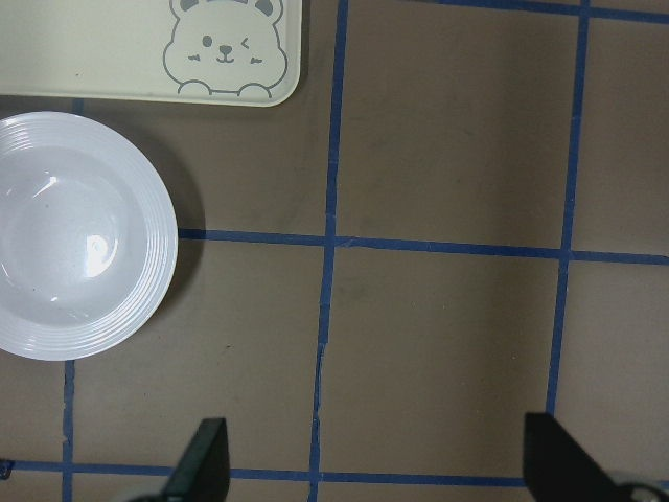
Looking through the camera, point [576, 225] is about 49 cm away.
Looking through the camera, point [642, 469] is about 51 cm away.
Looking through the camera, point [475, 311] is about 49 cm away.
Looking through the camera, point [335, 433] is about 49 cm away.
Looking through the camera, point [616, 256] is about 49 cm away.
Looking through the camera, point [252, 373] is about 48 cm away.
